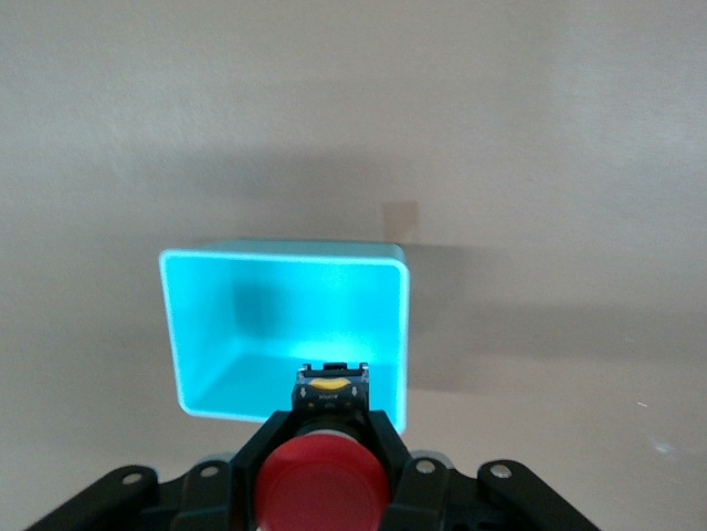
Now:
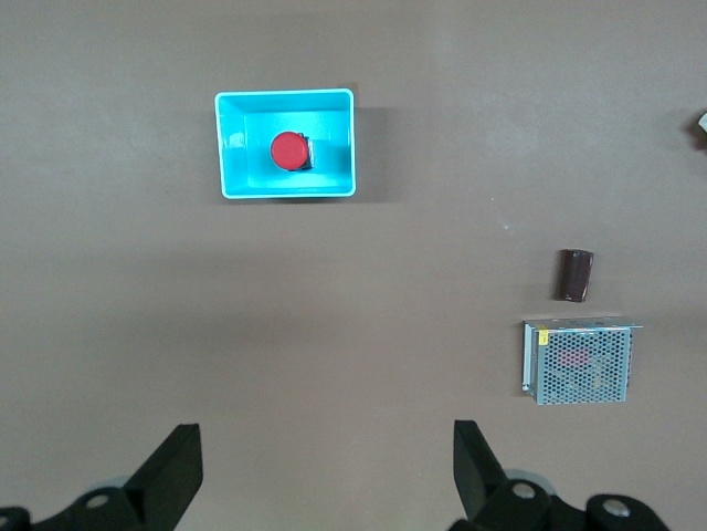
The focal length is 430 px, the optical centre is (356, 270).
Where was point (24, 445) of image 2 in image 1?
out of view
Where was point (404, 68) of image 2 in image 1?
[503, 181]
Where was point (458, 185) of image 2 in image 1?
[583, 378]
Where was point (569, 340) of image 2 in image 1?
out of view
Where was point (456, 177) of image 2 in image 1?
[580, 366]
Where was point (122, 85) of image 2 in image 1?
[45, 192]
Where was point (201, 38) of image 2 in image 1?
[156, 122]
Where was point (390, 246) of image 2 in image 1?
[455, 454]
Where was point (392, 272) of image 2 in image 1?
hidden
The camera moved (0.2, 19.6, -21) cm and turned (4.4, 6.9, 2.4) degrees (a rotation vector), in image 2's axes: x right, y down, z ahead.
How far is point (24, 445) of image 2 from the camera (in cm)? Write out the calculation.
Same point in image 1: out of view, so can't triangulate
Estimated depth ≈ 61.0 cm
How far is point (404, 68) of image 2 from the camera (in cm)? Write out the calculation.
Same point in image 1: (503, 181)
Lens distortion: small
Without the rotation = (503, 181) rotated by (-4.4, -6.9, -2.4) degrees = (443, 213)
Parallax in y = 213 - 68 = 145 px
Pixels from centre = 213 - 270 = -57 px
Depth = (focal length · move down - pixels from centre · move ahead) / parallax = (430 · 19.6 - (-57) · (-21)) / 145 = (8428 - 1197) / 145 = 7231 / 145 = 49.9 cm
